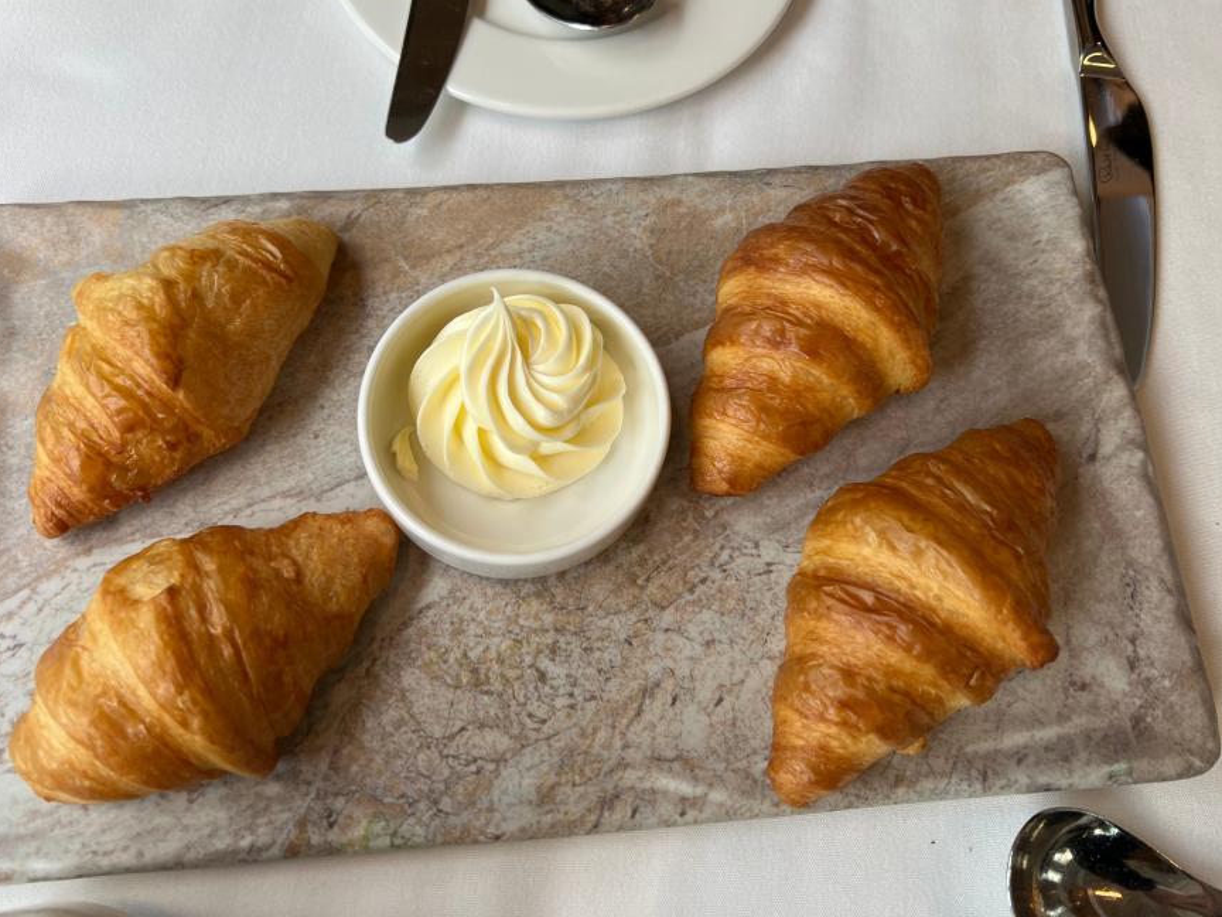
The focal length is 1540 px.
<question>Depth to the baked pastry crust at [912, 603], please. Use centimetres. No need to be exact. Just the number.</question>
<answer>36</answer>
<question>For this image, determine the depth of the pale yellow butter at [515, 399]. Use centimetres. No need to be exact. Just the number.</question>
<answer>38</answer>
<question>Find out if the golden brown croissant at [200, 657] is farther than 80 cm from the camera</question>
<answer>no</answer>
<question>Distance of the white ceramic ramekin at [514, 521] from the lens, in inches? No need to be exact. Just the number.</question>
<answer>16</answer>
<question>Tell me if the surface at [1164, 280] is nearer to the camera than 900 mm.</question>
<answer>yes</answer>
